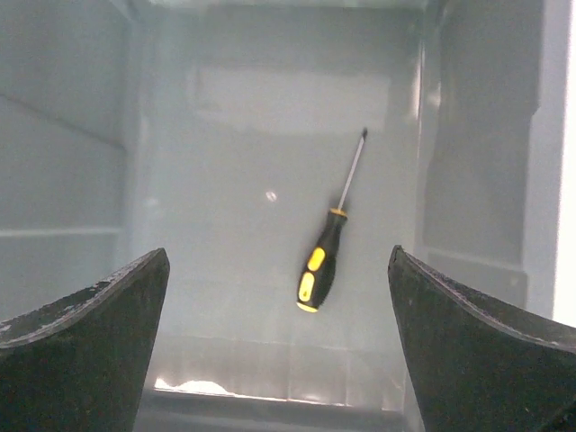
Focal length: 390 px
Compare the depth of the spot at (342, 218) and the spot at (474, 358); which is closer to the camera? Reply in plain English.
Answer:
Pretty sure it's the spot at (474, 358).
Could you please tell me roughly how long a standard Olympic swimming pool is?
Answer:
A standard Olympic swimming pool is 50 metres long.
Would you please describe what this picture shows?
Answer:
A screwdriver with a black and yellow handle lies in an otherwise empty grey bin, with two dark gripper fingers at the lower edges of the view.
please estimate depth for the screwdriver at (326, 247)
[meters] Roughly is fine. Reply in plain English.
Answer:
About 0.32 m.
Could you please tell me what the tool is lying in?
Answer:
A grey bin
What's the range from the camera to the spot at (509, 57)? [meters] Roughly is fine. Reply in plain English.
Answer:
About 0.20 m.
The bin at (40, 179) — depth? [meters] Roughly is fine. Reply in plain English.
Answer:
Close to 0.23 m.
